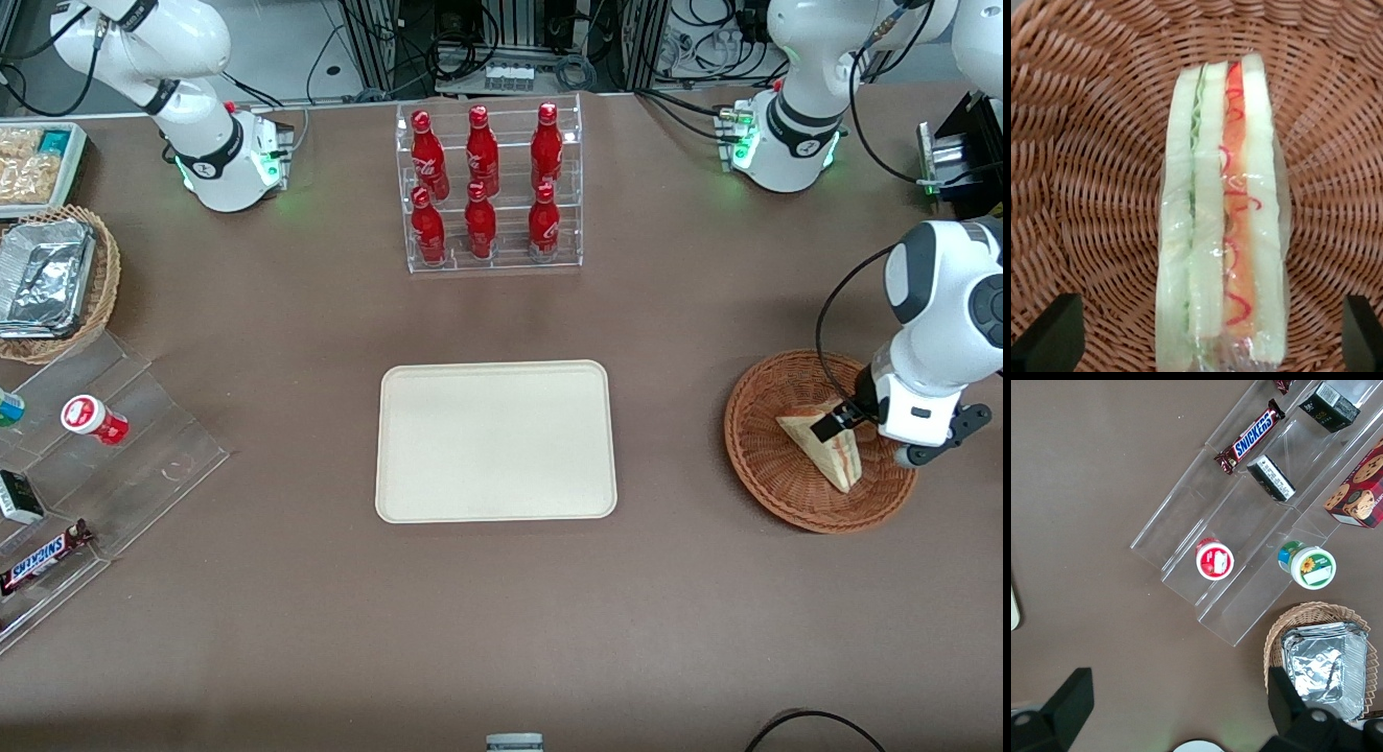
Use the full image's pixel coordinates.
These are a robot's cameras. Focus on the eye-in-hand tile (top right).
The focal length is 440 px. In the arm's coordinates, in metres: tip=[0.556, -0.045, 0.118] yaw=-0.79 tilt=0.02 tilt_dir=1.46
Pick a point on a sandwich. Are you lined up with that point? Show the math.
Sandwich: at (1223, 235)
Where the gripper would land: (1216, 301)
Gap right in the image ~ 0.003 m
Gap up in the image ~ 0.023 m
Image right, in the arm's axes = (cos(yaw), sin(yaw)) = (cos(-0.79), sin(-0.79)) = (0.704, -0.710)
Image up, in the arm's axes = (-sin(yaw), cos(yaw)) = (0.710, 0.704)
Move = gap right * image right + gap up * image up = 0.003 * (0.704, -0.710) + 0.023 * (0.710, 0.704) = (0.018, 0.014) m
New position = tip + move = (0.556, -0.045) + (0.018, 0.014) = (0.574, -0.031) m
Length of the move = sqrt(0.018**2 + 0.014**2) = 0.023 m
Lined up (within 0.02 m)? 0.023 >= 0.02, so no
